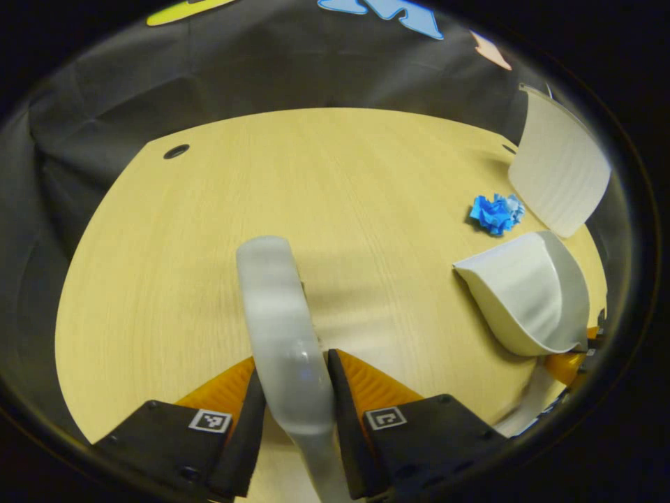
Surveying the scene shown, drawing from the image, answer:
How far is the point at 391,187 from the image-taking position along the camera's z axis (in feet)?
0.832

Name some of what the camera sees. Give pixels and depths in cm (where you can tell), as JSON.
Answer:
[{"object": "crumpled blue trash", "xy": [497, 213]}, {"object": "desktop", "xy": [197, 230], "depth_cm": 20.1}, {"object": "white garbage bin", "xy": [557, 172]}, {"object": "broom", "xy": [285, 328], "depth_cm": 10.7}, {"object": "dustpan", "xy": [530, 293]}]

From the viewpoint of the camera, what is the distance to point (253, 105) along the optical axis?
377mm

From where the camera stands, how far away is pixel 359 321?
165 mm

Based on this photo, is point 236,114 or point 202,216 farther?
point 236,114

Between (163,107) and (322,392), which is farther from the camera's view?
(163,107)

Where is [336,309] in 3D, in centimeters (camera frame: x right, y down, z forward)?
(0.2, 5.1, 16.9)

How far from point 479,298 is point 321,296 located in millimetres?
147

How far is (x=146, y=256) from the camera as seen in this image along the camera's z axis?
0.582 ft

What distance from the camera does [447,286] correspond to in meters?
0.186

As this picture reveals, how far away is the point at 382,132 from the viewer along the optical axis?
0.345 m

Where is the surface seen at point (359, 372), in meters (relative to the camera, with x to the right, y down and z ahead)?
(0.017, 0.078, 0.109)

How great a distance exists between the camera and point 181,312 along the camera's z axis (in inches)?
5.98

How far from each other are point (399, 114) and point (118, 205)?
62.2cm

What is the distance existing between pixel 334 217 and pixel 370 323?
12.0 centimetres

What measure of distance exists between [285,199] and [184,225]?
12.1cm

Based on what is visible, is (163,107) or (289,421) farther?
(163,107)

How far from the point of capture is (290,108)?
410 millimetres
